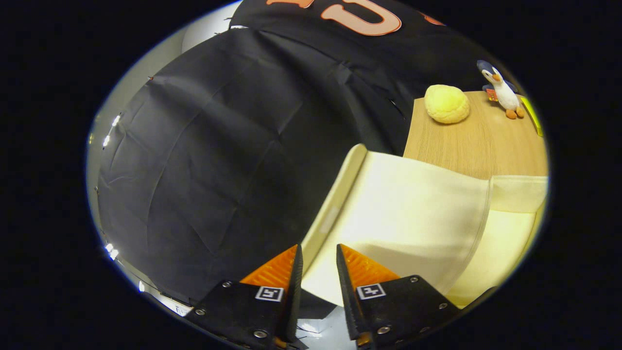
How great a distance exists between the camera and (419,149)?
421 millimetres

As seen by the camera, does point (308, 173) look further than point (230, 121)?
Yes

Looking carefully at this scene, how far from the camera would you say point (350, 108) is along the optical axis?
0.791 metres

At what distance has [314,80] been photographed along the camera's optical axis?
0.677m

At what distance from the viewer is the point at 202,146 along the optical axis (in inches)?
19.37

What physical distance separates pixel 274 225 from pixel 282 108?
1.912 feet

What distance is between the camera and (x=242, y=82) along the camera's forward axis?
53.4 centimetres

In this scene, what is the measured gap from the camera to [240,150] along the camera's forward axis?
0.566 meters

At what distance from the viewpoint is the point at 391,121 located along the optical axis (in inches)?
33.14

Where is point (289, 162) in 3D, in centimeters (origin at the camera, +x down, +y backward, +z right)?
(-9.3, -65.9, -10.9)

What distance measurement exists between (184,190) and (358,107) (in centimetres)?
96.9

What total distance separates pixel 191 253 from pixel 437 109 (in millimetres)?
1076

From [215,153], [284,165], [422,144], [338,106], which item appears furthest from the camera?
[338,106]

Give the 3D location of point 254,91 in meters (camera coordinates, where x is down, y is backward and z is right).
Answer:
(-0.459, -0.566, -0.272)

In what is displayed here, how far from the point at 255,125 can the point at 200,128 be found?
0.783 ft

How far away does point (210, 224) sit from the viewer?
0.510 meters

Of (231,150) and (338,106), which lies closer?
(231,150)
